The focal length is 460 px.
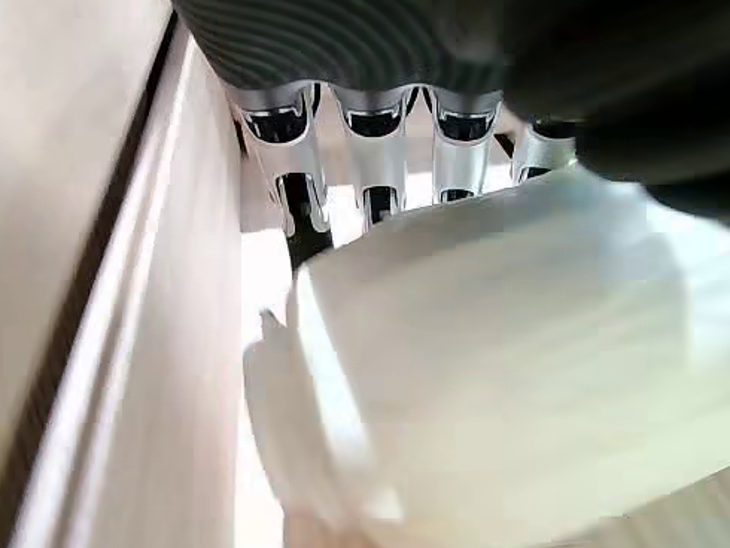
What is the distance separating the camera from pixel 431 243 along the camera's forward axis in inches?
4.07

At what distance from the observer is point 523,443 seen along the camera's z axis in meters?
0.089

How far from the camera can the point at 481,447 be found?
89 mm

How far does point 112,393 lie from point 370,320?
4.9cm

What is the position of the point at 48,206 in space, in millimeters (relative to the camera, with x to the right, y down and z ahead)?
(-58, -12, 98)

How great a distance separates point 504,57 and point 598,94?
14mm

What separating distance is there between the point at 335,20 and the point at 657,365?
0.087 metres

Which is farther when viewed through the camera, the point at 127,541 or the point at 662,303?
the point at 662,303

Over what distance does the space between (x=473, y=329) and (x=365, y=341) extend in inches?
0.89

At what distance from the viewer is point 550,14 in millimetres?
54

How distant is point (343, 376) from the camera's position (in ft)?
0.324

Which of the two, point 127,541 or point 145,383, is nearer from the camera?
point 127,541

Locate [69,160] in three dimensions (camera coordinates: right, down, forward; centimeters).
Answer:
(-6.0, -2.3, 10.8)

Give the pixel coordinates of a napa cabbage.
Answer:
(529, 380)

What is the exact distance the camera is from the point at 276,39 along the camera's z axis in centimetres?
7.9

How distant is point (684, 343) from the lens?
0.091 metres

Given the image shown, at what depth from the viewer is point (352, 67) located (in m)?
0.085
